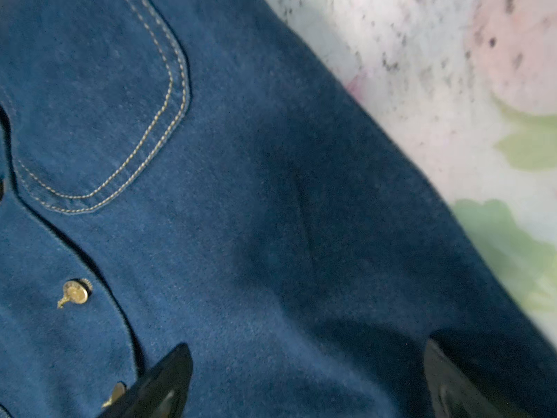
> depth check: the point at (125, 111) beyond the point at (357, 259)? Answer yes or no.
Yes
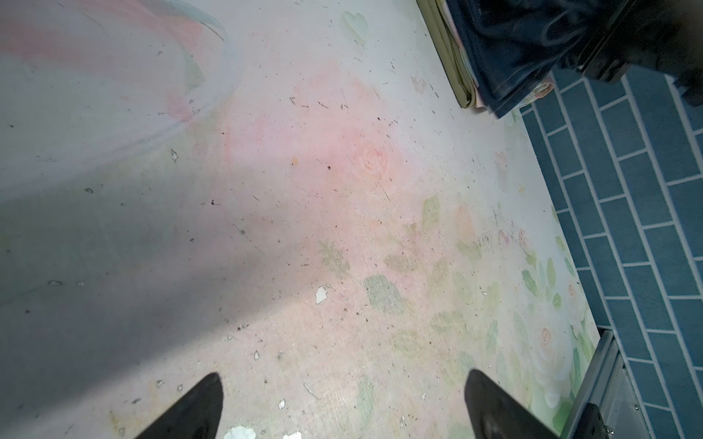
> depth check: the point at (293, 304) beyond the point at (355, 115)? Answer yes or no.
No
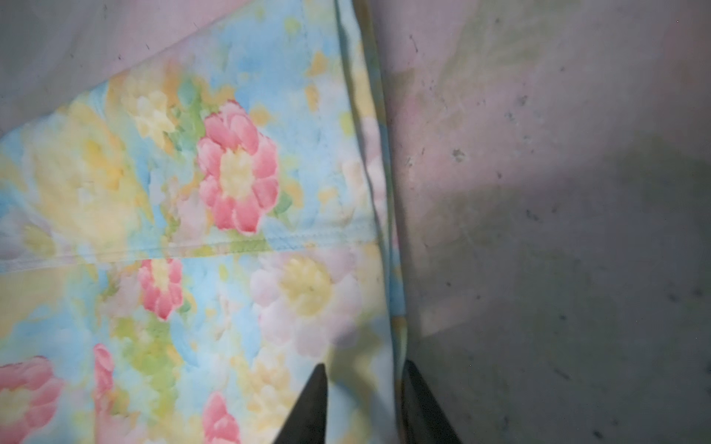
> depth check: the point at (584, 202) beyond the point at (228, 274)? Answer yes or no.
No
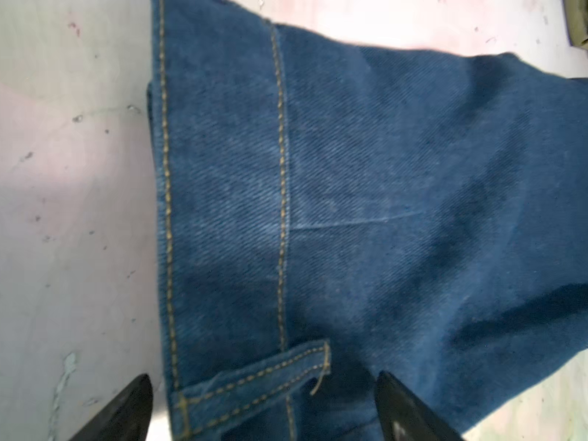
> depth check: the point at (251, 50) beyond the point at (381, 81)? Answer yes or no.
No
